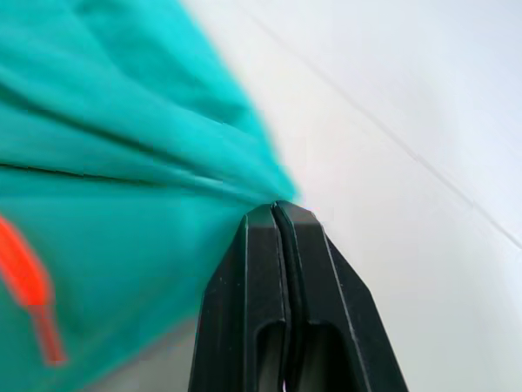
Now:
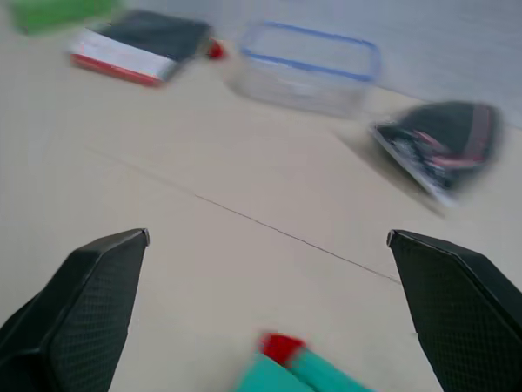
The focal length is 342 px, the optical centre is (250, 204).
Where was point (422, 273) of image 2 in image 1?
on the gripper
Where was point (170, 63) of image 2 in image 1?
out of view
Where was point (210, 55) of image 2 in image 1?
out of view
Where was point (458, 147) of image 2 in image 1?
out of view
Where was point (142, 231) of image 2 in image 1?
on the gripper
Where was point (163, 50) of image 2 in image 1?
out of view
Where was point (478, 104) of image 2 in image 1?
out of view
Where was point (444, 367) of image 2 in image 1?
on the gripper
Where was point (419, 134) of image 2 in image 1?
out of view
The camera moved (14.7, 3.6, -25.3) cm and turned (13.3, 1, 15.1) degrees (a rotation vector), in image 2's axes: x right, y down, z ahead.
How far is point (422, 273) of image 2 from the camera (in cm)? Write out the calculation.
Same point in image 1: it moves with the camera, so can't triangulate
Depth ≈ 8.5 cm
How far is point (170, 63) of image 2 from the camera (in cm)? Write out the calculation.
Same point in image 1: out of view, so can't triangulate
Depth ≈ 53.6 cm
